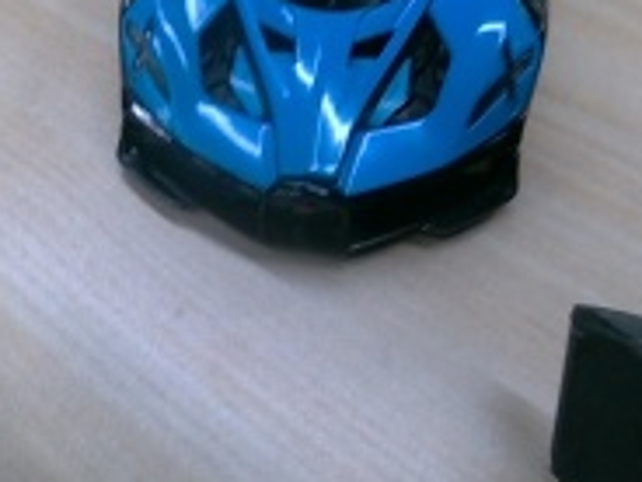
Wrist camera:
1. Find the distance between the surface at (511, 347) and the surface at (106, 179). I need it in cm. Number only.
7.4
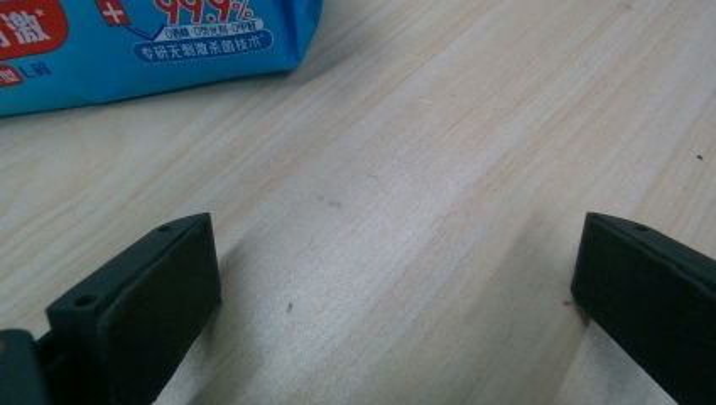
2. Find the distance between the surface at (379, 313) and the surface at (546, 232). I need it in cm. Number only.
5.4
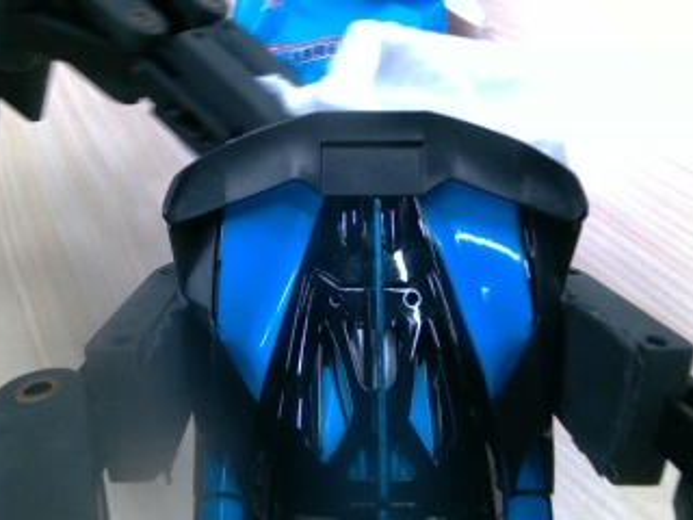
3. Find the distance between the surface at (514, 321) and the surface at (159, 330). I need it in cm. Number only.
5.3
